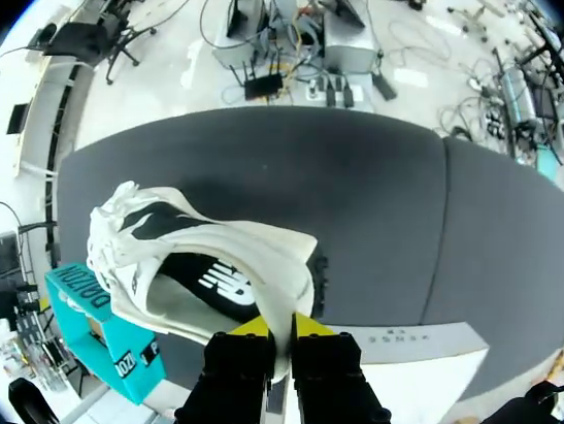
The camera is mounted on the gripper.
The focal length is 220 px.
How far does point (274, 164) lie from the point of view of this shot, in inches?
Close to 13.9 inches.
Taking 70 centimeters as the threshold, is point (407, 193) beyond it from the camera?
no
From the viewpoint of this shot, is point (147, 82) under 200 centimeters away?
yes
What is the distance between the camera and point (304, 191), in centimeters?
34.7 centimeters from the camera.
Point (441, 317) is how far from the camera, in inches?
Depth: 12.1 inches.
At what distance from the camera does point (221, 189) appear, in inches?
14.6 inches from the camera.
